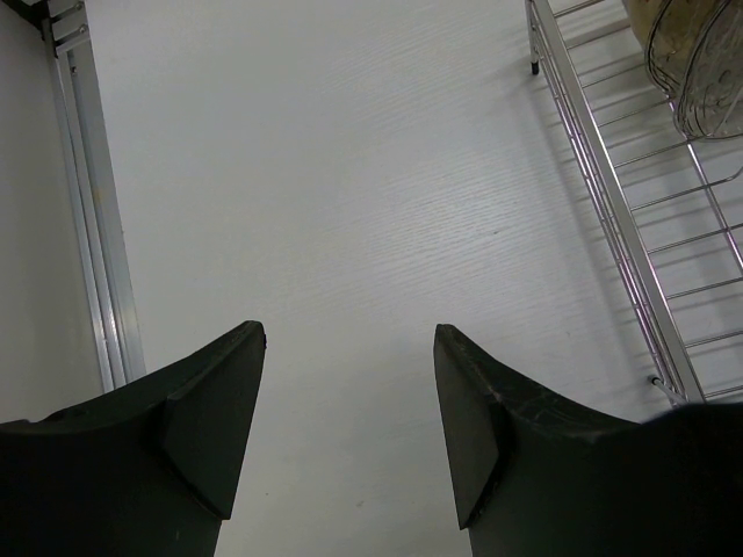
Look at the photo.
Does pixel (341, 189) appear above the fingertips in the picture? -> Yes.
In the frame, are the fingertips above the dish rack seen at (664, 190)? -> No.
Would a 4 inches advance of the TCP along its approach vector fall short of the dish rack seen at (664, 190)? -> Yes.
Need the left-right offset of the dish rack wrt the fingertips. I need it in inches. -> Right 8.3 inches.
